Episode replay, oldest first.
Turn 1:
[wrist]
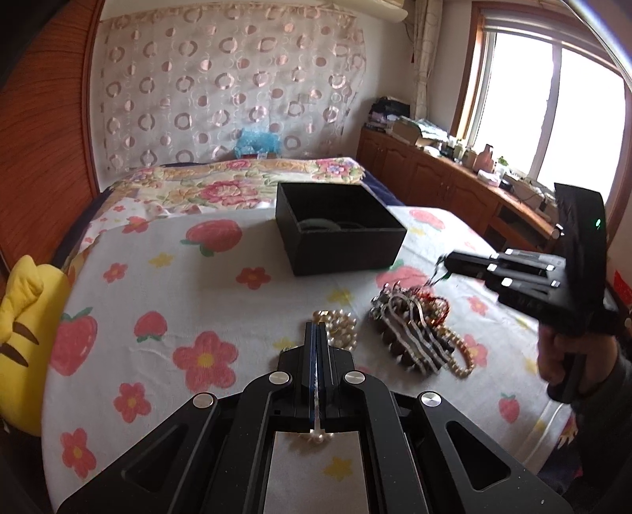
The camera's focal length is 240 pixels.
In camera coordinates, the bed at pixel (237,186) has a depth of 1.08 m.
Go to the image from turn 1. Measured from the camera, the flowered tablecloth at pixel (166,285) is 0.22 m away.
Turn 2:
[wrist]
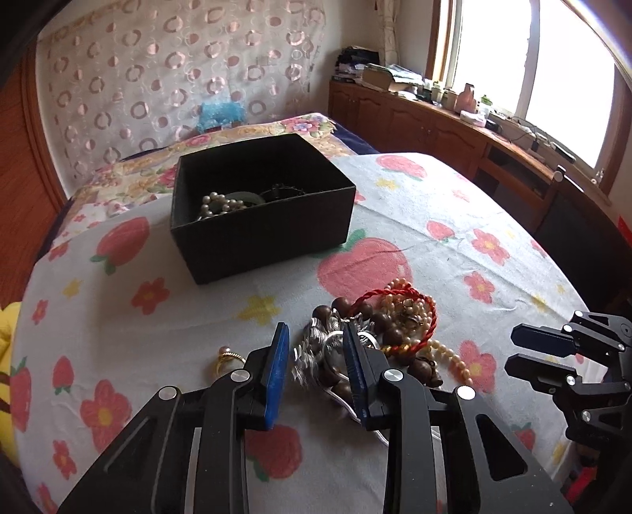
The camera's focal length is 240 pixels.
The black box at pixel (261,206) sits 0.14 m from the camera.
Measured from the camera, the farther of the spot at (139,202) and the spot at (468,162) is the spot at (468,162).
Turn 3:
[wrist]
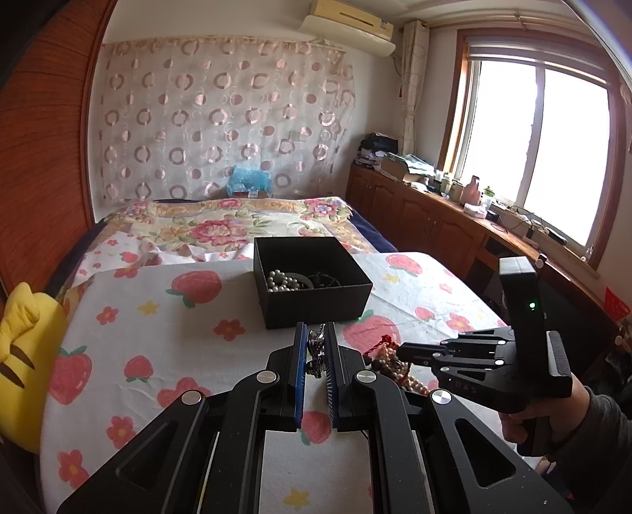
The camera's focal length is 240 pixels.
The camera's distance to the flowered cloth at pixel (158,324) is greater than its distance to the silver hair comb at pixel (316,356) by 0.13 m.
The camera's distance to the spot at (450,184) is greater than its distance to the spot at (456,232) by 0.32 m.
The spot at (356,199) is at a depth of 2.25 m.
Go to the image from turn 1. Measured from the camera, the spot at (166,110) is 1.34 m away.
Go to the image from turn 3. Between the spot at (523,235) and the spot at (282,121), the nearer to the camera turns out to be the spot at (523,235).
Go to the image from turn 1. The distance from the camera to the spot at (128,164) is 1.46 m.
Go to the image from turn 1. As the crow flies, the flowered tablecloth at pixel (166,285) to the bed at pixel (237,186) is 0.98 m.
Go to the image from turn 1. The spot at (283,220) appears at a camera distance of 0.29 m.
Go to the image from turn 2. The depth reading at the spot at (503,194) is 1.18 m.
